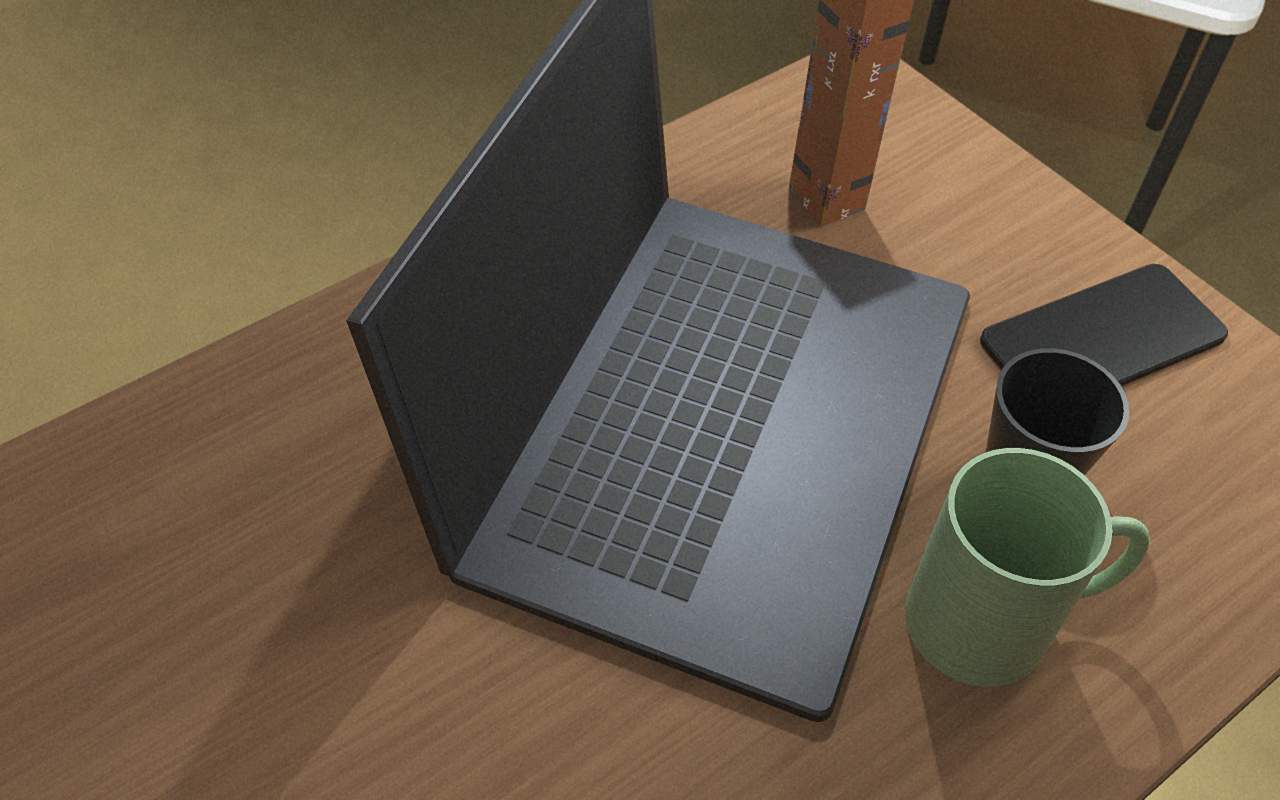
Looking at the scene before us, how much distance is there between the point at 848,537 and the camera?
732 mm

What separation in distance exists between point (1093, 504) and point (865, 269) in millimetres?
276

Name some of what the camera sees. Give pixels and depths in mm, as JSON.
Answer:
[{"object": "laptop", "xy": [650, 388], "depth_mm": 795}, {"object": "mug", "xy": [1022, 537], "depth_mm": 702}]

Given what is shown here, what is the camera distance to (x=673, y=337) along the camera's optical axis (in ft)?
2.69

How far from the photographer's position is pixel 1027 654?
66.4 cm

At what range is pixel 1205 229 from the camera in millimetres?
1896

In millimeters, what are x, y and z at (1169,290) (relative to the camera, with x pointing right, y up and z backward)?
(361, 75, -865)

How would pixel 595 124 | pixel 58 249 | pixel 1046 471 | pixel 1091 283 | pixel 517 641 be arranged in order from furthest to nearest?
1. pixel 58 249
2. pixel 1091 283
3. pixel 595 124
4. pixel 517 641
5. pixel 1046 471

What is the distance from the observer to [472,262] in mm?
639

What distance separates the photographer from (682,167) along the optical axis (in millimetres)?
939

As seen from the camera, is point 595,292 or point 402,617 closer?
point 402,617

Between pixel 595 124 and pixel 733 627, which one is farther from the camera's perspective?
pixel 595 124

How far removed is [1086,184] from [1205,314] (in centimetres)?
117.1

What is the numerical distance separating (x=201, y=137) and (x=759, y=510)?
1501mm

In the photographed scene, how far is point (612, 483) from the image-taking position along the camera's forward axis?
751 millimetres

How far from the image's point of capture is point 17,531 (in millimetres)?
733

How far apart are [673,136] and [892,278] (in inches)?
8.36

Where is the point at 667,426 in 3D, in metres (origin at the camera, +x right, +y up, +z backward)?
(0.017, -0.016, -0.777)
